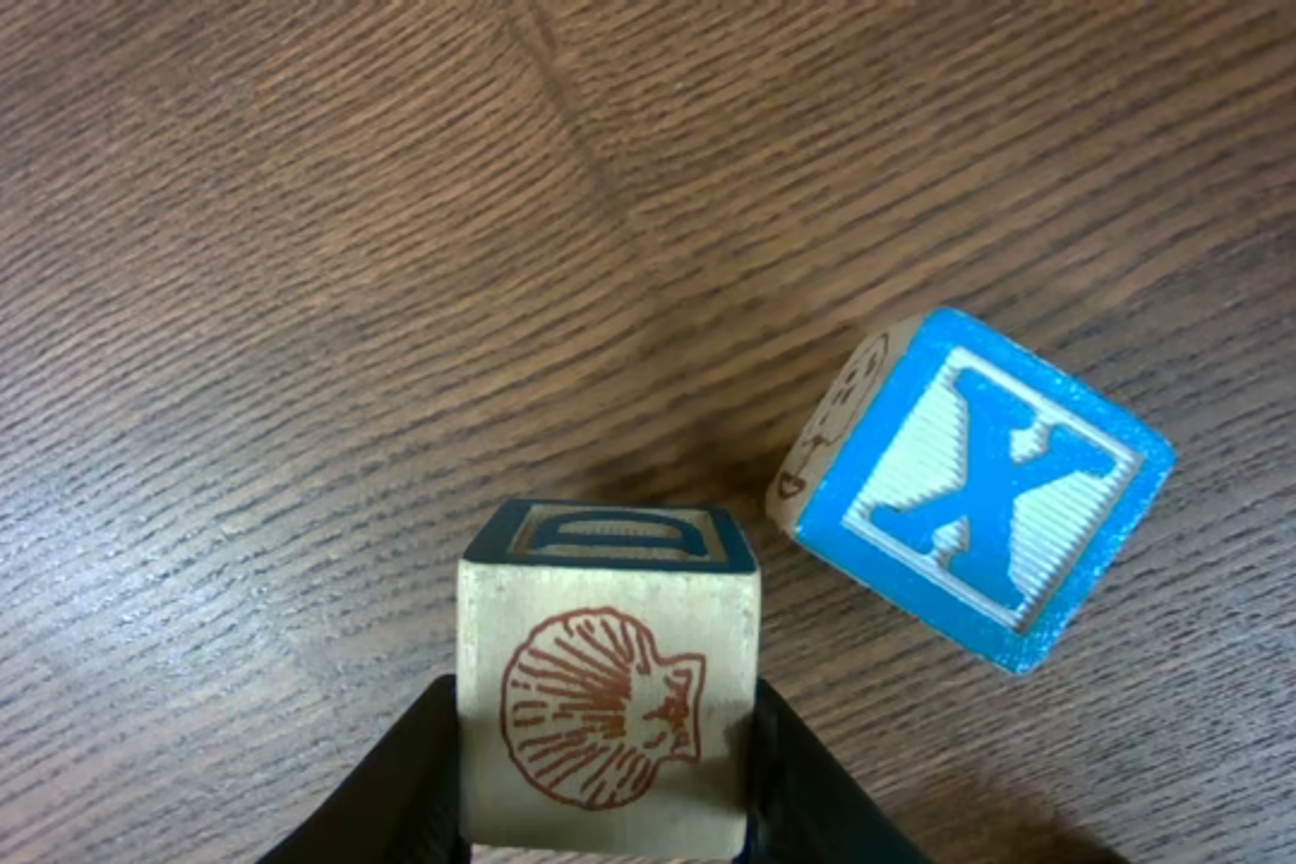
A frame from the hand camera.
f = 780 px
The real width of the red shell drawing at (598, 697) is roughly 0.019 m.
